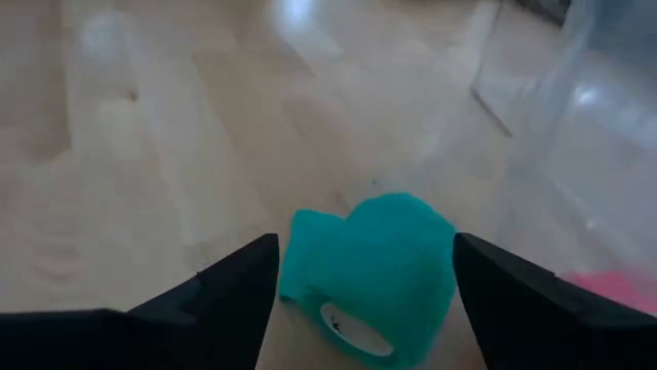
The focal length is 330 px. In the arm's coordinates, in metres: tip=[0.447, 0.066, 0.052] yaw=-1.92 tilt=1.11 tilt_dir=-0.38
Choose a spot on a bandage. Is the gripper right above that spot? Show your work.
Bandage: at (371, 269)
Where the gripper would land: (354, 276)
Gap right in the picture ≈ 0.007 m
Gap up in the picture ≈ 0.002 m
Picture right, in the arm's axes = (cos(yaw), sin(yaw)) = (cos(-1.92), sin(-1.92)) = (-0.342, -0.940)
Picture up, in the arm's axes = (-sin(yaw), cos(yaw)) = (0.940, -0.342)
Move = gap right × picture right + gap up × picture up = 0.007 × (-0.342, -0.940) + 0.002 × (0.940, -0.342) = (-0.001, -0.007) m
Goal = tip + move = (0.447, 0.066) + (-0.001, -0.007) = (0.446, 0.059) m
Distance to move = √((-0.001)² + (-0.007)²) = 0.007 m
Lined up (within 0.02 m)? 0.007 < 0.02, so yes
